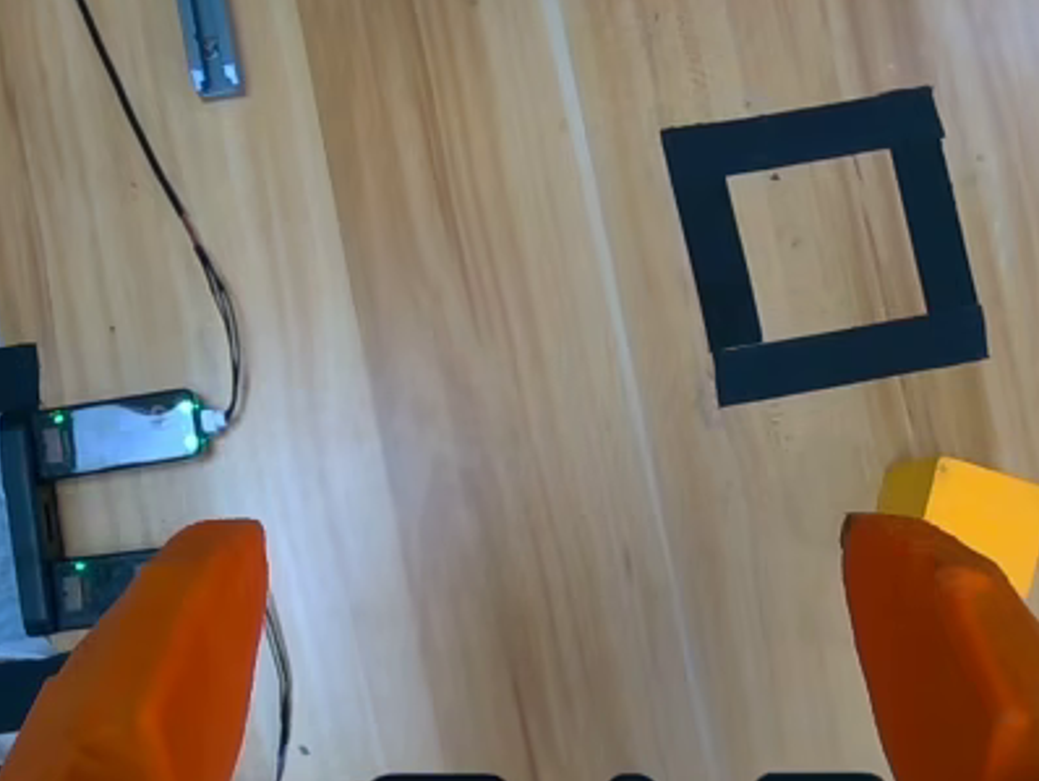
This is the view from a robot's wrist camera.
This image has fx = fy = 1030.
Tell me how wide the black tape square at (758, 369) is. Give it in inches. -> Approx. 4.0 inches.
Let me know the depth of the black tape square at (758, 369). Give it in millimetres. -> Approx. 364 millimetres.
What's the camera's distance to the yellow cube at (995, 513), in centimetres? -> Approx. 32.9 centimetres.
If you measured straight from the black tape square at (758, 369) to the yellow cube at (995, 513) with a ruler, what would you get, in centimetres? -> Approx. 9.2 centimetres.
